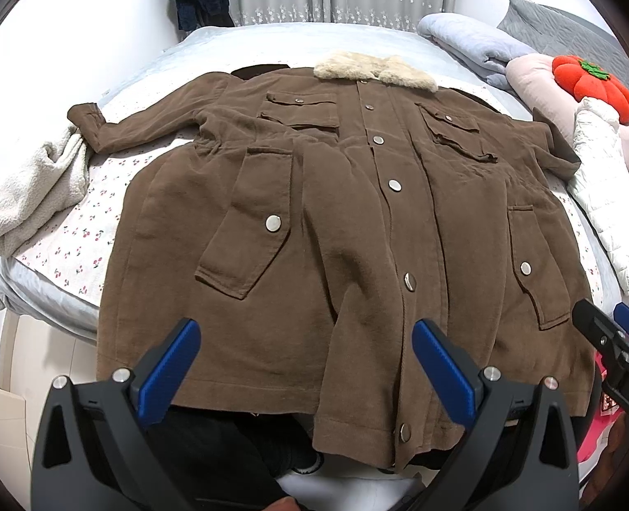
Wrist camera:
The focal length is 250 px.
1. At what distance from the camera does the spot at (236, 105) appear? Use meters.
About 0.335 m.
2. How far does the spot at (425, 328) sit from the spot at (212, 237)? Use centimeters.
About 18.4 cm.
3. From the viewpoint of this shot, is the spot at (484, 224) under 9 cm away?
No.
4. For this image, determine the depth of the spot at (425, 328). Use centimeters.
About 9.6 cm.
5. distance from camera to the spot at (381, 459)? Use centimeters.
About 11.9 cm.
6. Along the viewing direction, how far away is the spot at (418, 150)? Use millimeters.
About 293 mm.
